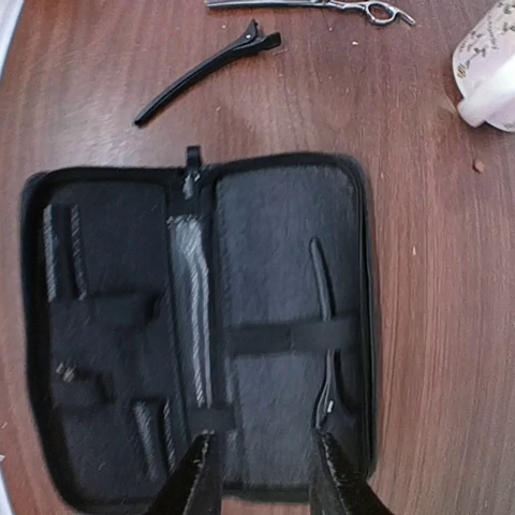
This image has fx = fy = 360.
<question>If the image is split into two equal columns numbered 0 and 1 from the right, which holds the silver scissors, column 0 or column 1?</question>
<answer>column 0</answer>
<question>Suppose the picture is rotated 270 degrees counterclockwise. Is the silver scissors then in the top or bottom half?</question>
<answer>bottom</answer>
